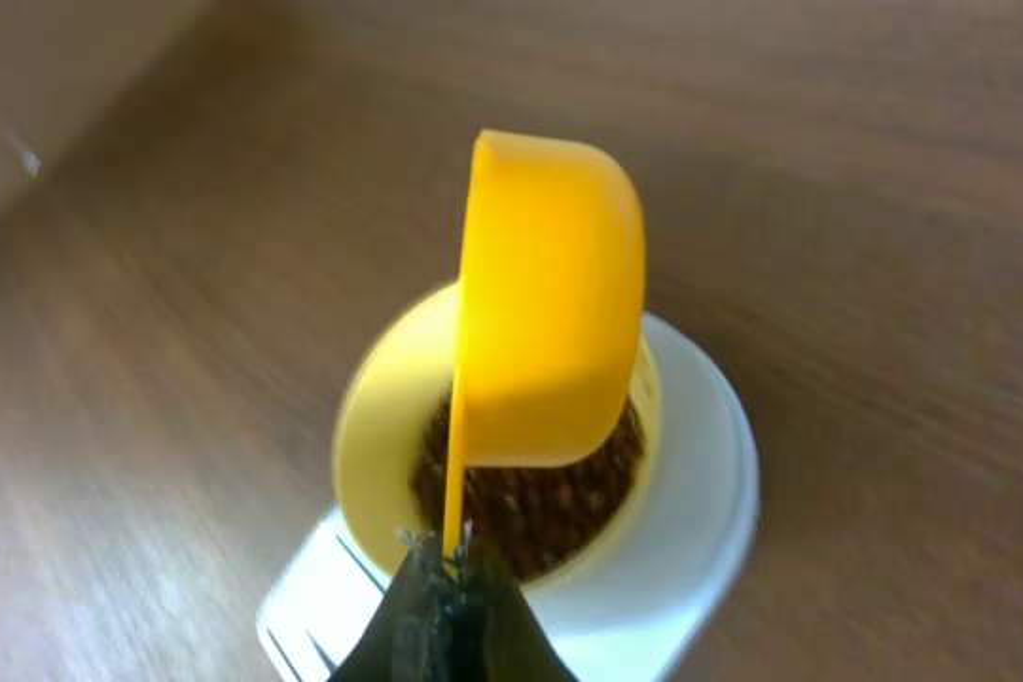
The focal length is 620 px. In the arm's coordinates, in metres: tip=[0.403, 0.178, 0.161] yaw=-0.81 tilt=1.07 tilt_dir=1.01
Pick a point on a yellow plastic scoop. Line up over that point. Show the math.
Yellow plastic scoop: pixel (554, 226)
Going straight down, the gripper lands at: (641, 663)
Error right in the picture ≈ 0.021 m (measured in the arm's xy plane; from this camera angle, the point appears left of the landing spot)
Error up in the picture ≈ 0.058 m
Picture right, in the arm's axes = (cos(yaw), sin(yaw)) = (cos(-0.81), sin(-0.81)) = (0.689, -0.724)
Picture up, in the arm's axes = (-sin(yaw), cos(yaw)) = (0.724, 0.689)
Move = error right × picture right + error up × picture up = 0.021 × (0.689, -0.724) + 0.058 × (0.724, 0.689) = (0.056, 0.025) m
Target = tip + move = (0.403, 0.178) + (0.056, 0.025) = (0.459, 0.203) m
Length of the move = √(0.056² + 0.025²) = 0.061 m
Lined up before the move (within 0.02 m)? 0.061 ≥ 0.02, so no
